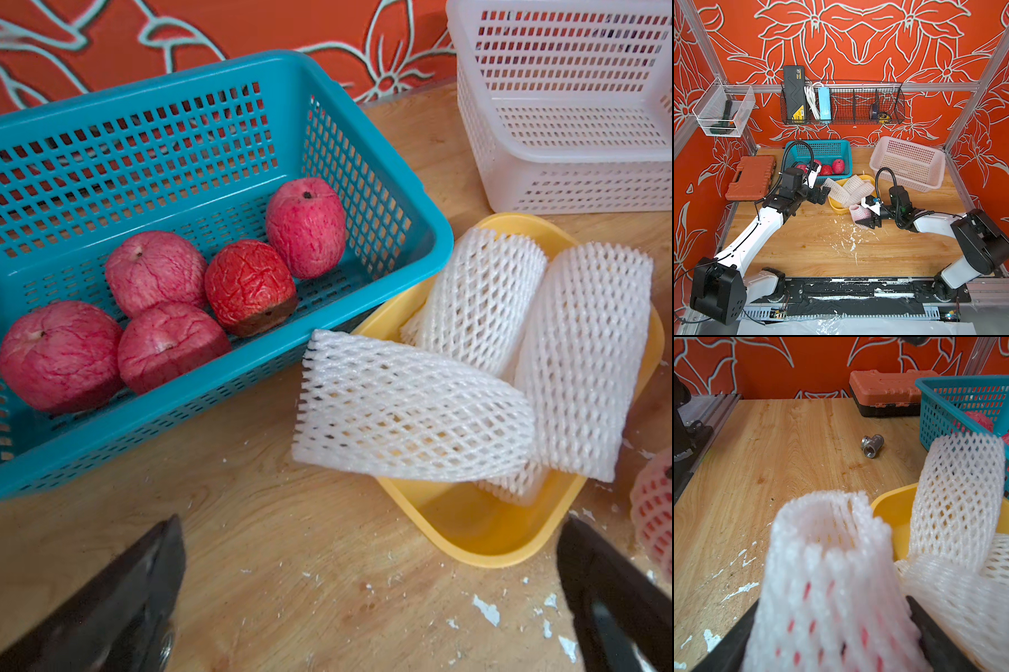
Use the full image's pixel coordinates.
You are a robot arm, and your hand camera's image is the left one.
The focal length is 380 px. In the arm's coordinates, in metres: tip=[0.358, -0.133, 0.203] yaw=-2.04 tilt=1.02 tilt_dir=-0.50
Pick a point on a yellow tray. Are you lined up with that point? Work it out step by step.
Yellow tray: at (467, 529)
Spot straight below the gripper: (356, 557)
Error right in the image ≈ 0.077 m
Error up in the image ≈ 0.016 m
Image right, in the arm's axes = (cos(yaw), sin(yaw)) = (cos(-2.04), sin(-2.04)) = (-0.452, -0.892)
Image up, in the arm's axes = (-sin(yaw), cos(yaw)) = (0.892, -0.452)
Move = error right × image right + error up × image up = 0.077 × (-0.452, -0.892) + 0.016 × (0.892, -0.452) = (-0.021, -0.076) m
Target = tip + move = (0.358, -0.133) + (-0.021, -0.076) = (0.337, -0.209) m
Length of the move = √((-0.021)² + (-0.076)²) = 0.079 m
Lined up (within 0.02 m)? 0.079 ≥ 0.02, so no
